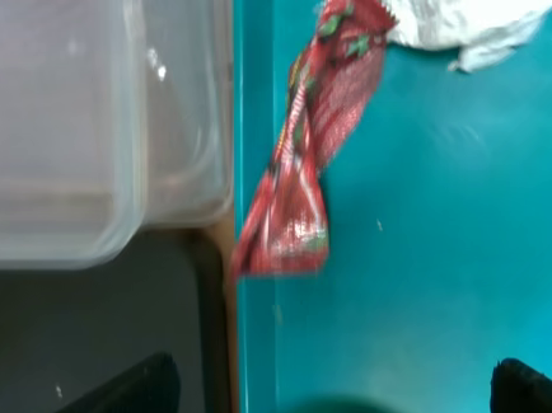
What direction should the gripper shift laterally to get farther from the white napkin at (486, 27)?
Left
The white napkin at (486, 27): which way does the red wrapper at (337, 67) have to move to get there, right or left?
Right
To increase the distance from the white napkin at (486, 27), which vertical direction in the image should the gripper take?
Down
